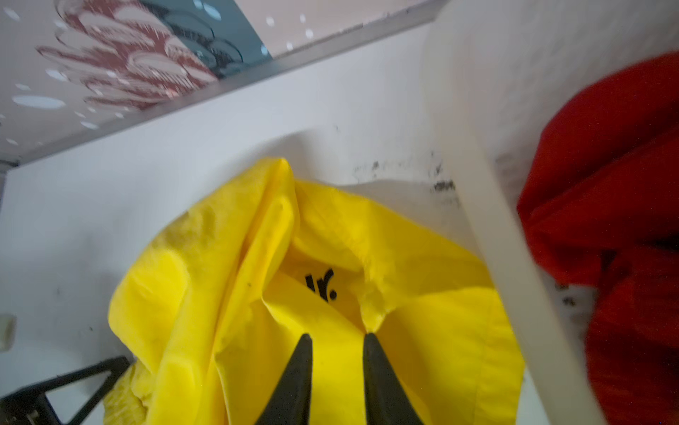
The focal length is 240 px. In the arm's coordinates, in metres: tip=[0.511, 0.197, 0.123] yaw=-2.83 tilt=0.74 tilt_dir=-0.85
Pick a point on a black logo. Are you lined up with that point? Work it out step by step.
Black logo: pixel (324, 281)
Spot straight below the gripper: (366, 316)
Offset right in the picture ≈ -0.042 m
Offset up in the picture ≈ 0.016 m
Picture right, in the arm's axes = (cos(yaw), sin(yaw)) = (cos(-2.83), sin(-2.83)) = (-0.952, -0.307)
Picture up, in the arm's axes = (-sin(yaw), cos(yaw)) = (0.307, -0.952)
Move = offset right × picture right + offset up × picture up = -0.042 × (-0.952, -0.307) + 0.016 × (0.307, -0.952) = (0.045, -0.002) m
Target = tip + move = (0.511, 0.197) + (0.045, -0.002) = (0.556, 0.195) m
Length of the move = √(0.045² + (-0.002)²) = 0.045 m
Lined up (within 0.02 m)? 0.045 ≥ 0.02, so no
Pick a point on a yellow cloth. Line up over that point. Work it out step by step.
Yellow cloth: pixel (215, 306)
Spot straight below the gripper: (366, 316)
Offset right in the picture ≈ -0.106 m
Offset up in the picture ≈ 0.001 m
Picture right, in the arm's axes = (cos(yaw), sin(yaw)) = (cos(-2.83), sin(-2.83)) = (-0.952, -0.307)
Picture up, in the arm's axes = (-sin(yaw), cos(yaw)) = (0.307, -0.952)
Move = offset right × picture right + offset up × picture up = -0.106 × (-0.952, -0.307) + 0.001 × (0.307, -0.952) = (0.101, 0.032) m
Target = tip + move = (0.511, 0.197) + (0.101, 0.032) = (0.612, 0.229) m
Length of the move = √(0.101² + 0.032²) = 0.106 m
Lined up before moving (within 0.02 m)? 0.106 ≥ 0.02, so no
